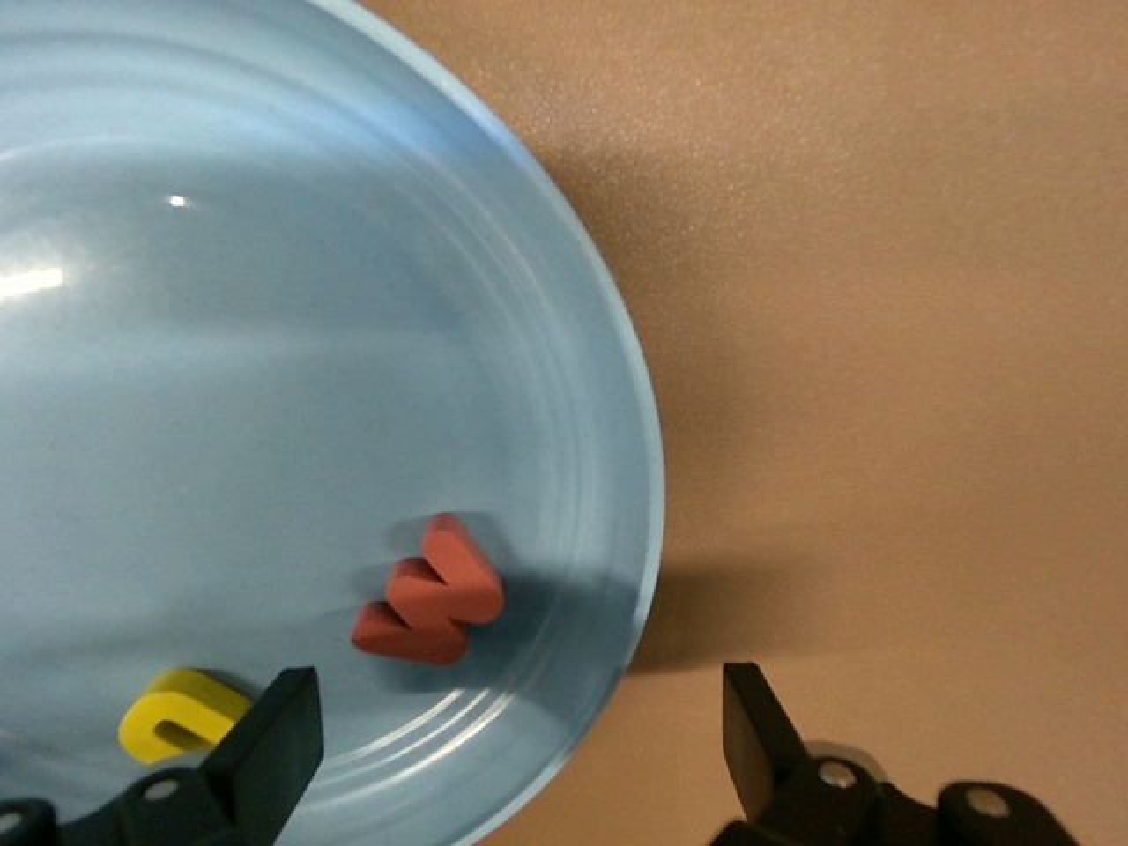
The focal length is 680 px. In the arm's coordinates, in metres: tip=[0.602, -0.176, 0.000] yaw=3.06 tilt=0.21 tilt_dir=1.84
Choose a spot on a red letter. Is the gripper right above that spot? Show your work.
Red letter: at (429, 617)
Where the gripper would land: (523, 673)
Error right in the image ≈ -0.020 m
Error up in the image ≈ 0.020 m
Image right, in the arm's axes = (cos(yaw), sin(yaw)) = (cos(3.06), sin(3.06)) = (-0.997, 0.082)
Image up, in the arm's axes = (-sin(yaw), cos(yaw)) = (-0.082, -0.997)
Move = error right × image right + error up × image up = -0.020 × (-0.997, 0.082) + 0.020 × (-0.082, -0.997) = (0.018, -0.022) m
Target = tip + move = (0.602, -0.176) + (0.018, -0.022) = (0.620, -0.198) m
Distance to move = √(0.018² + (-0.022)²) = 0.028 m
Lined up (within 0.02 m)? 0.028 ≥ 0.02, so no
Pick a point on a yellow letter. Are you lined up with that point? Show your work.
Yellow letter: at (178, 712)
Where the gripper would land: (523, 673)
Error right in the image ≈ -0.078 m
Error up in the image ≈ -0.001 m
Image right, in the arm's axes = (cos(yaw), sin(yaw)) = (cos(3.06), sin(3.06)) = (-0.997, 0.082)
Image up, in the arm's axes = (-sin(yaw), cos(yaw)) = (-0.082, -0.997)
Move = error right × image right + error up × image up = -0.078 × (-0.997, 0.082) + (-0.001) × (-0.082, -0.997) = (0.078, -0.005) m
Target = tip + move = (0.602, -0.176) + (0.078, -0.005) = (0.680, -0.181) m
Distance to move = √(0.078² + (-0.005)²) = 0.078 m
Lined up (within 0.02 m)? 0.078 ≥ 0.02, so no
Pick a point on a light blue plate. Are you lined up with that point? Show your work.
Light blue plate: at (265, 318)
Where the gripper would land: (523, 673)
Error right in the image ≈ -0.048 m
Error up in the image ≈ 0.086 m
Image right, in the arm's axes = (cos(yaw), sin(yaw)) = (cos(3.06), sin(3.06)) = (-0.997, 0.082)
Image up, in the arm's axes = (-sin(yaw), cos(yaw)) = (-0.082, -0.997)
Move = error right × image right + error up × image up = -0.048 × (-0.997, 0.082) + 0.086 × (-0.082, -0.997) = (0.041, -0.090) m
Target = tip + move = (0.602, -0.176) + (0.041, -0.090) = (0.643, -0.266) m
Distance to move = √(0.041² + (-0.090)²) = 0.099 m
Lined up (within 0.02 m)? 0.099 ≥ 0.02, so no
